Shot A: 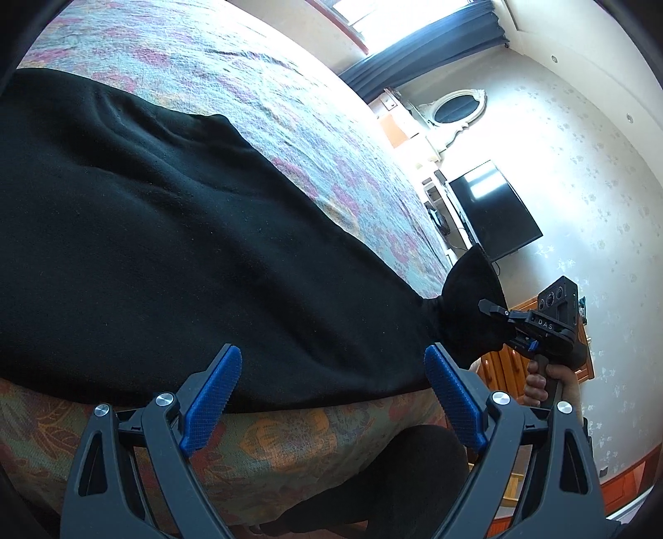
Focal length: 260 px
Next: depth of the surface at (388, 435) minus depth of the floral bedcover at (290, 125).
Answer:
-10 centimeters
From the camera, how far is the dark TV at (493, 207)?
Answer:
160 centimeters
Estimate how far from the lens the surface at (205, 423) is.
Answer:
7 centimeters
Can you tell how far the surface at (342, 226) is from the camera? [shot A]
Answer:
33 centimeters
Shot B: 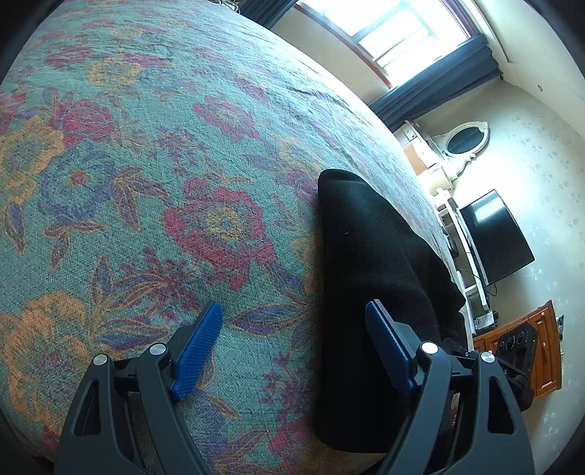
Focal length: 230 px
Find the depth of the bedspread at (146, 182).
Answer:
11 centimeters
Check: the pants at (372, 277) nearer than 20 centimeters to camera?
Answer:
Yes
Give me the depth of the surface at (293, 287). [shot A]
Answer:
18 centimeters
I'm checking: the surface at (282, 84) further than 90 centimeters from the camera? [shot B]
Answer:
No
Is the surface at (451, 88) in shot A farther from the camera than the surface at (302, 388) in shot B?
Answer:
Yes
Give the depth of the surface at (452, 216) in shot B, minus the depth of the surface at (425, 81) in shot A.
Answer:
-72 centimeters
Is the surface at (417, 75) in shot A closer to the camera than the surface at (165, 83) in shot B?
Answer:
No
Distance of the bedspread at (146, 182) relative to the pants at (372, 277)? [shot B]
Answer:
16 centimeters
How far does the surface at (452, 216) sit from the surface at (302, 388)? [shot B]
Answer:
214 centimeters
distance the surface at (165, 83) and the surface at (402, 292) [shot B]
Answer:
28 centimeters
